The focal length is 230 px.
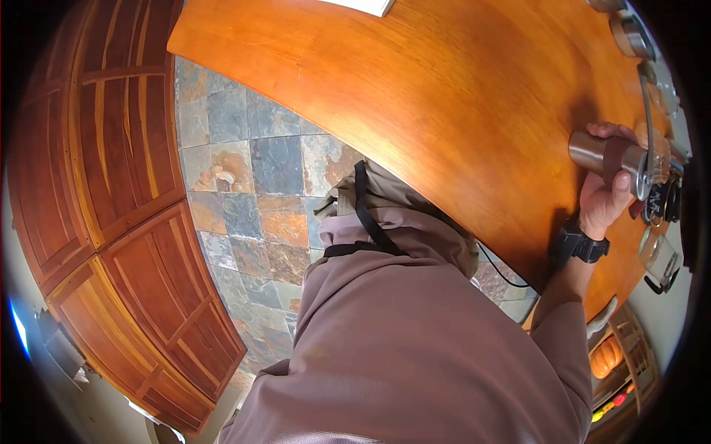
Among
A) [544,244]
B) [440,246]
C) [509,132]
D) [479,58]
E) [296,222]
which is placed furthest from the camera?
[296,222]

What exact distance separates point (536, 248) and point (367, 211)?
0.911 ft

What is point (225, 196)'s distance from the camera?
1.225 metres

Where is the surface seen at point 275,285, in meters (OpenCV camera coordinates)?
(-0.501, 0.471, 1.420)

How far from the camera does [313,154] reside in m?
1.017

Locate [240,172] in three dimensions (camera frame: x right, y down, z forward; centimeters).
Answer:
(-59.5, -23.3, 113.0)

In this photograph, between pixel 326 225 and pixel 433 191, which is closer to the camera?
pixel 433 191

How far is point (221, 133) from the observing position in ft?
3.414

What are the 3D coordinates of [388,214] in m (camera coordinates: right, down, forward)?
(0.066, -0.002, 0.392)

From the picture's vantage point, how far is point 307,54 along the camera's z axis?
203 mm

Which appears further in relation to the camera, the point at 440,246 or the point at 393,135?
the point at 440,246

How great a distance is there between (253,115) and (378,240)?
964 millimetres

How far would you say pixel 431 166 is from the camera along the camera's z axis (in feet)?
0.761

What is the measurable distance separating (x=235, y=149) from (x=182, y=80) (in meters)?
0.657

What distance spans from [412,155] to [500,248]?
16.9 cm

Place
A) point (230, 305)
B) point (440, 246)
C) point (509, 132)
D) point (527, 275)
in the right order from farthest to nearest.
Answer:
point (230, 305) → point (440, 246) → point (527, 275) → point (509, 132)

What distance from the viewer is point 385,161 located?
0.240 meters

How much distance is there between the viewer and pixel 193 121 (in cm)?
104.9

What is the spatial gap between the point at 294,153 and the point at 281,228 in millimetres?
431

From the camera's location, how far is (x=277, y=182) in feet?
3.705

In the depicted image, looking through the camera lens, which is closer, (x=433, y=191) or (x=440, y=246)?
(x=433, y=191)

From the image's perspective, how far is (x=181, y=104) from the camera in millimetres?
1005

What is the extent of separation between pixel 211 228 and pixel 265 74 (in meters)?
1.432
